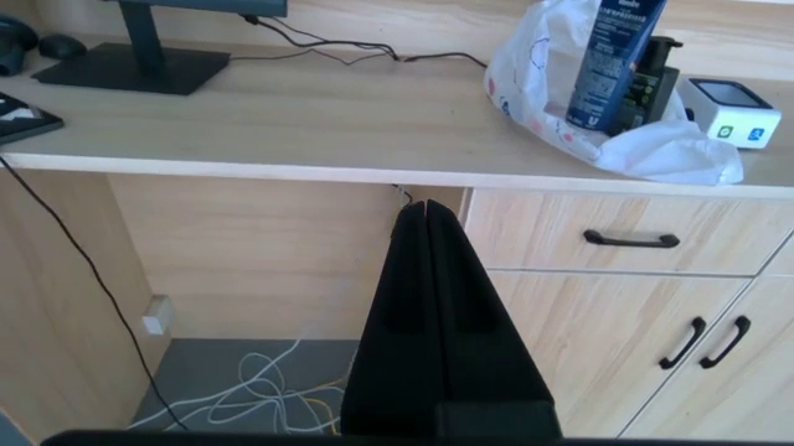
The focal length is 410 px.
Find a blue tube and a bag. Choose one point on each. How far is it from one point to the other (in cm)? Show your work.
Blue tube: at (604, 76), depth: about 49.7 cm
Bag: at (663, 153), depth: about 45.8 cm
Offset across the image: about 11.0 cm
Depth offset = 49.7 - 45.8 = 3.9 cm
Straight-line distance = sqrt(offset across the image^2 + depth offset^2) = sqrt(11.0^2 + 3.9^2) = 11.7 cm
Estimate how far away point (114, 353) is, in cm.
103.2
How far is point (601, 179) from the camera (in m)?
0.481
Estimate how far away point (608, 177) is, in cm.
48.3
